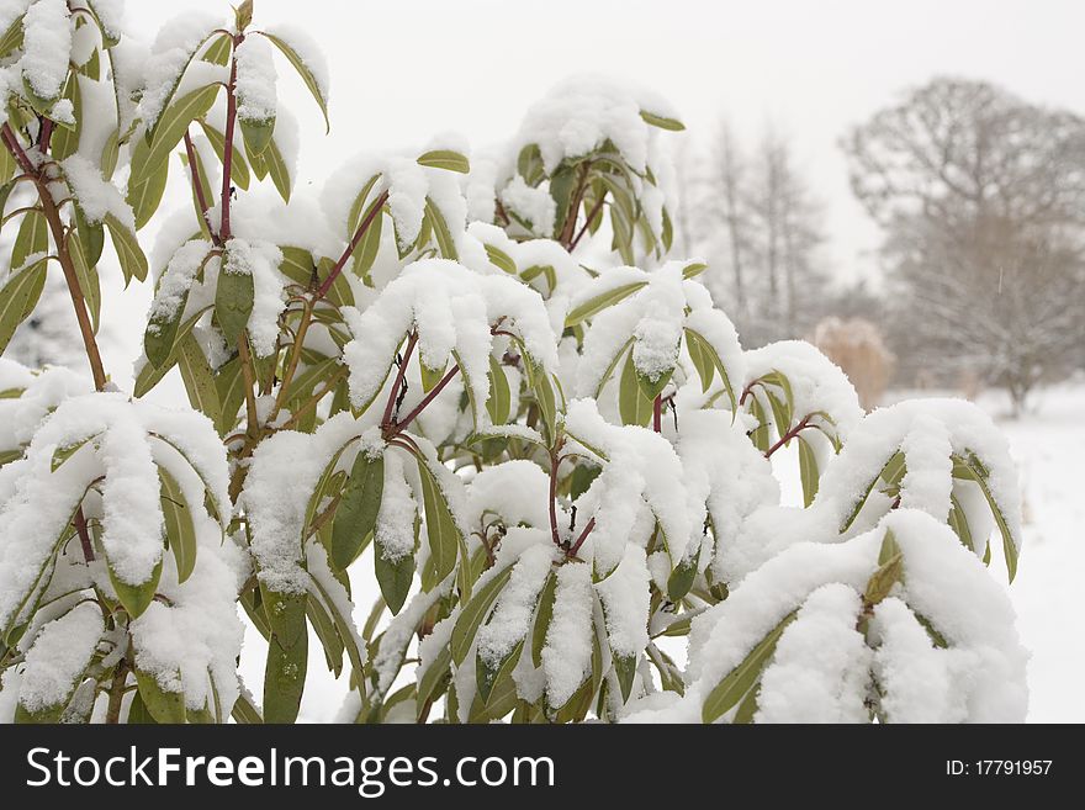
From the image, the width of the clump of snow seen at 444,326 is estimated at 15.9cm.
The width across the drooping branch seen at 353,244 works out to 0.7cm.
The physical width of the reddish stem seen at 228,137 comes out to 0.6cm.
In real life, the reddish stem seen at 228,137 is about 17.5cm long.
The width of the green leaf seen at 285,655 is 3.4cm.
